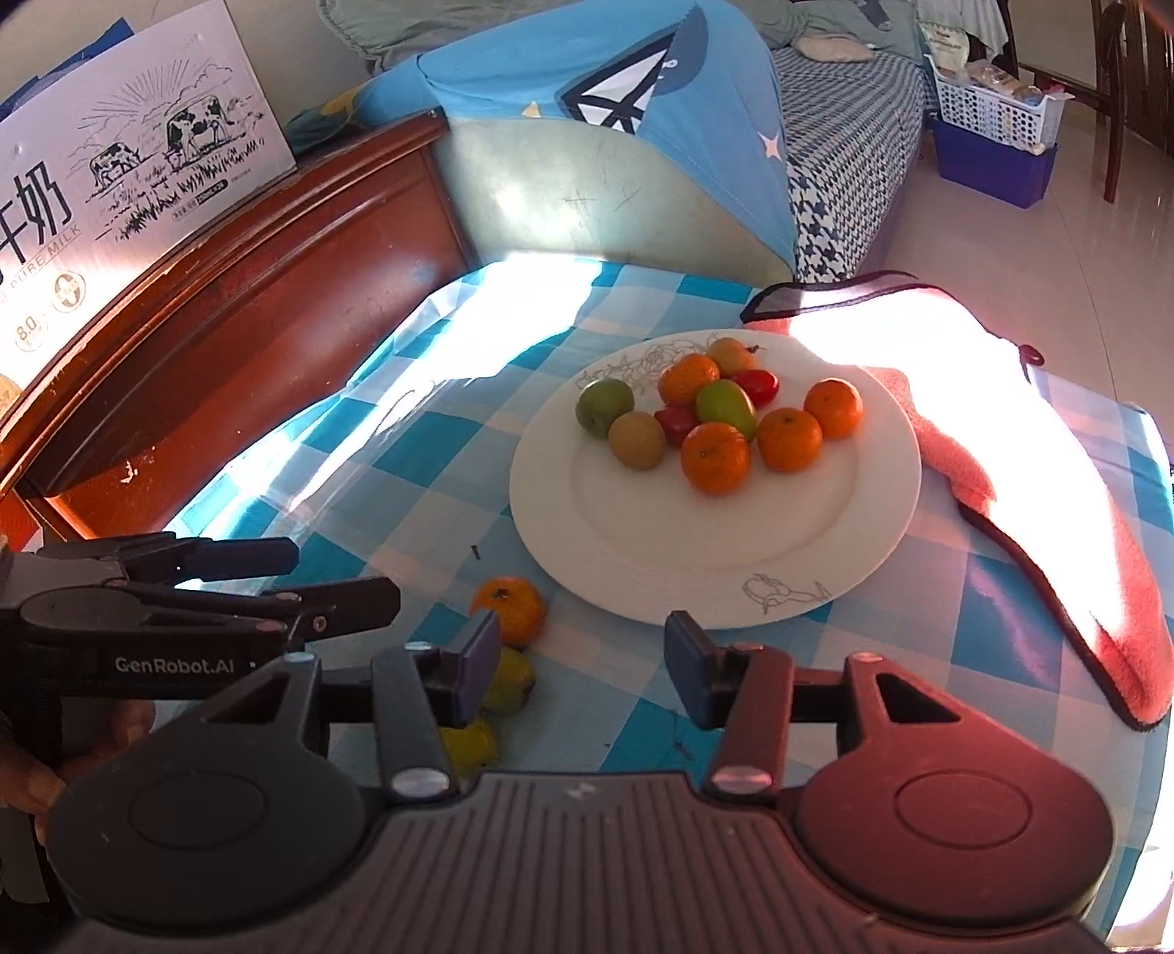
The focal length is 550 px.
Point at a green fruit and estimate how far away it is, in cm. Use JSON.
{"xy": [605, 398], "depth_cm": 28.1}
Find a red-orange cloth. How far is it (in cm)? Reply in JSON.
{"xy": [1025, 481], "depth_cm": 18.6}
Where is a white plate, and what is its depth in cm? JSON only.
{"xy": [637, 544], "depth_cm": 24.1}
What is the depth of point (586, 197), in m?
0.405
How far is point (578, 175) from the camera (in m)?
0.392
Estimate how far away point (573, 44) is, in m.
0.298
